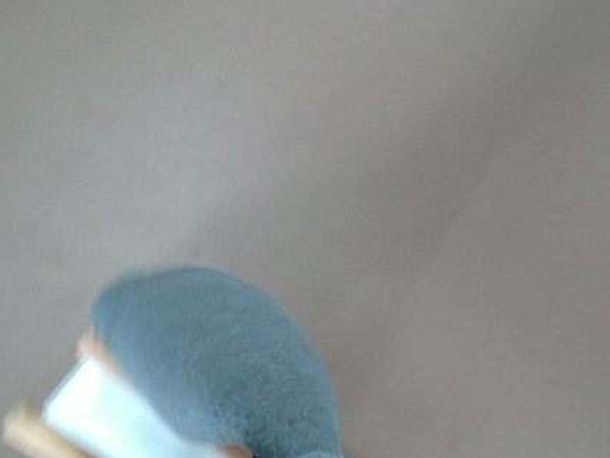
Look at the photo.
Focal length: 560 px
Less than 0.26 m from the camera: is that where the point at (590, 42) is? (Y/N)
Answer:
N
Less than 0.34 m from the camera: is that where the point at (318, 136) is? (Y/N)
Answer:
N
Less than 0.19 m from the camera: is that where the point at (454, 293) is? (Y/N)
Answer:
N
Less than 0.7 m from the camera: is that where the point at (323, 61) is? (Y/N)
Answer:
Y
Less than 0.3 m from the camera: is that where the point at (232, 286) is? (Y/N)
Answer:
Y
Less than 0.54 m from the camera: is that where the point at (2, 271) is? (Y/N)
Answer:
Y
